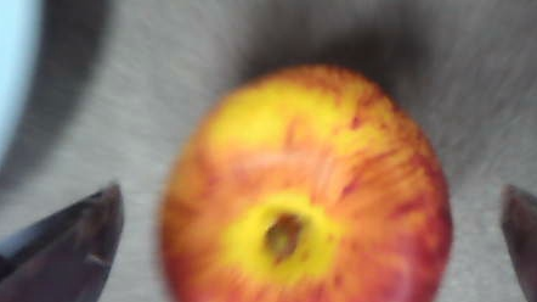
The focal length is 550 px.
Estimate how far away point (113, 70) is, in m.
0.18
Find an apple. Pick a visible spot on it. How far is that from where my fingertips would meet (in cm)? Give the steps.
Where the fingertips would meet: at (315, 200), depth ≈ 13.4 cm
Apple: at (307, 223), depth ≈ 11.8 cm
Ahead = object depth - fingertip depth = 11.8 - 13.4 = -1.6 cm
Right of the fingertips ≈ -0.2 cm
Down from the fingertips ≈ 0.2 cm
Distance = √(ahead² + right² + down²) = √((-1.6)² + (-0.2)² + 0.2²) = 1.6 cm
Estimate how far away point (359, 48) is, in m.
0.17
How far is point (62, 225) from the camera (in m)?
0.11
